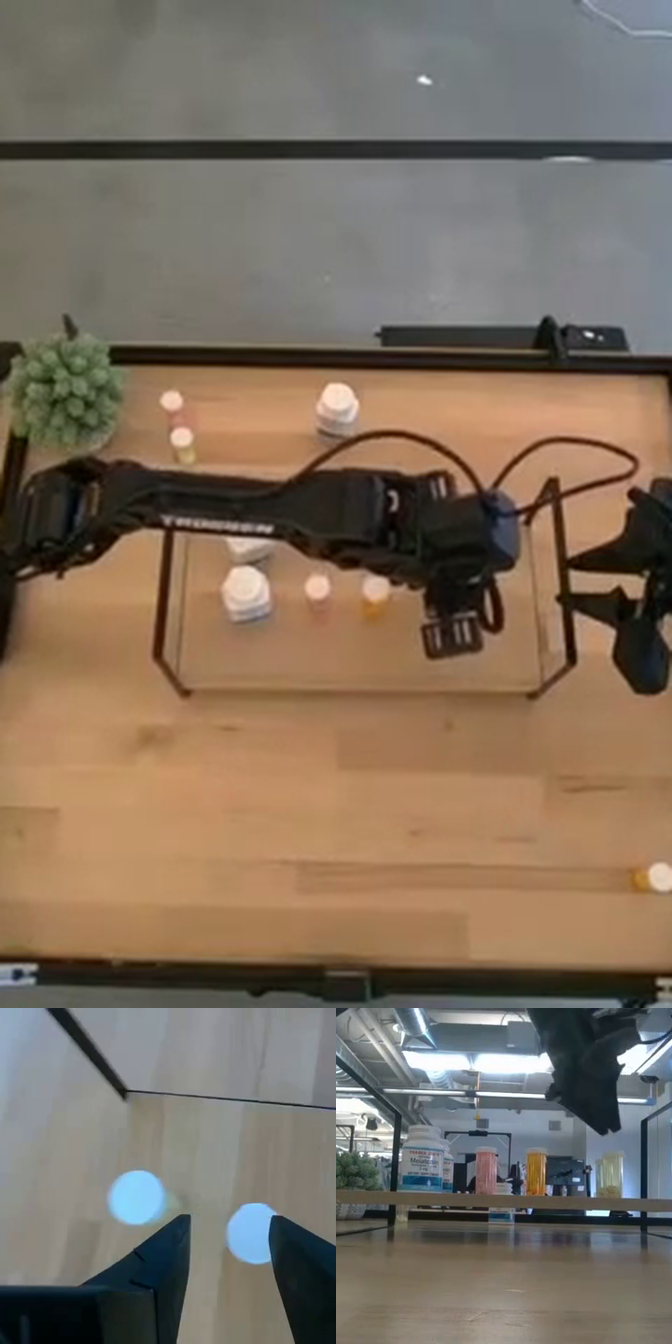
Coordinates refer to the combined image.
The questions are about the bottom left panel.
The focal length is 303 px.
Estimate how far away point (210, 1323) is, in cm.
19.2
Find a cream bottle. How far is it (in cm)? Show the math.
Position in the image: (251, 1232)
Edge pixels: (246, 1262), (253, 1203)
Apparent size = √((253 - 246)² + (1262 - 1203)²) = 59 px
True size ≈ 2.7 cm
Depth = focal length × true size / apparent size = 303 × 2.7 / 59 = 13.9 cm
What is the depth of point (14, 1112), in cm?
29.8
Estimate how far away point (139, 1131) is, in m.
0.23
